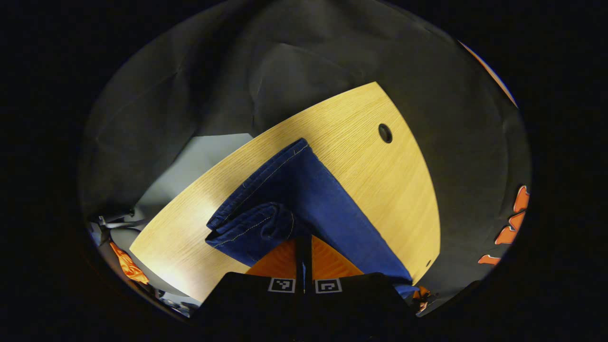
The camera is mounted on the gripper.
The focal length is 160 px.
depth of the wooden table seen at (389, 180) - 37 centimetres.
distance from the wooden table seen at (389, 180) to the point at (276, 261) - 38 centimetres.
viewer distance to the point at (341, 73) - 47 centimetres.
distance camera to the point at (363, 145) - 34 centimetres.
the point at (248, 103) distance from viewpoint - 79 centimetres.
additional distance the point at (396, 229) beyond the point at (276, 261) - 28 centimetres.
